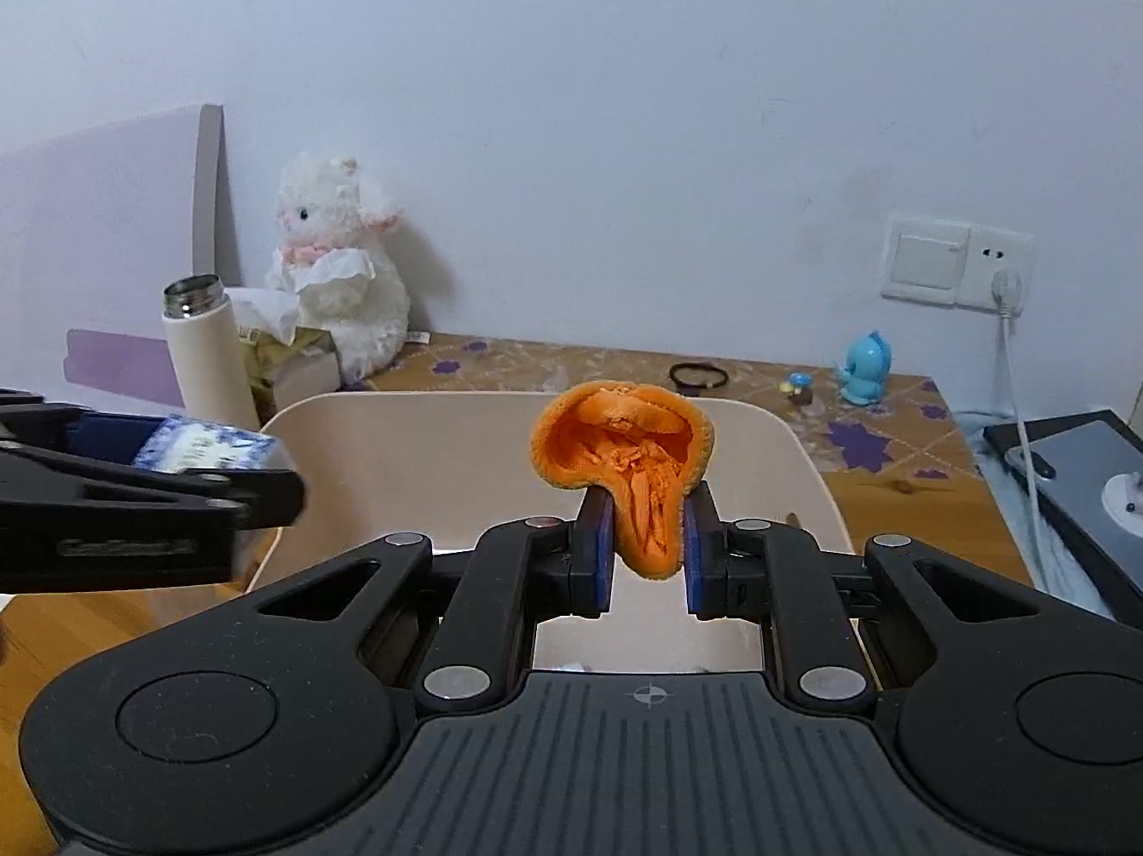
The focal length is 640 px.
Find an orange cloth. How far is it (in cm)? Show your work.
Location: (627, 459)
Endpoints: (530, 451), (689, 492)
Size in the image = √((689 - 530)² + (492 - 451)²) = 164 px
True size ≈ 3.6 cm
Distance from the camera = focal length · true size / size in the image = 640 · 3.6 / 164 = 14.0 cm
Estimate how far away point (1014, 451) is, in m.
0.592
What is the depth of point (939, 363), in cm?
67.6
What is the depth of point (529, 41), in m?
0.575
